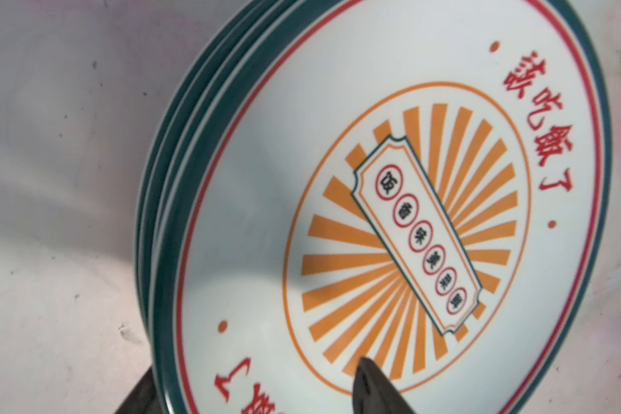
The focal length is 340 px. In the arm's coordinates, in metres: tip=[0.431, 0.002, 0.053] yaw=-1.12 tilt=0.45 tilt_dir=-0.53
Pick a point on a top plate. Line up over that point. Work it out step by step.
Top plate: at (398, 154)
Spot straight below the gripper: (254, 371)
Gap right in the picture ≈ 0.058 m
Gap up in the picture ≈ 0.053 m
Picture right, in the arm's axes = (cos(yaw), sin(yaw)) = (cos(-1.12), sin(-1.12)) = (0.436, -0.900)
Picture up, in the arm's axes = (-sin(yaw), cos(yaw)) = (0.900, 0.436)
Move = gap right · picture right + gap up · picture up = 0.058 · (0.436, -0.900) + 0.053 · (0.900, 0.436) = (0.073, -0.029) m
New position = tip + move = (0.431, 0.002) + (0.073, -0.029) = (0.504, -0.027) m
Length of the move = √(0.073² + (-0.029)²) = 0.079 m
Already lined up (within 0.02 m)? 0.079 ≥ 0.02, so no
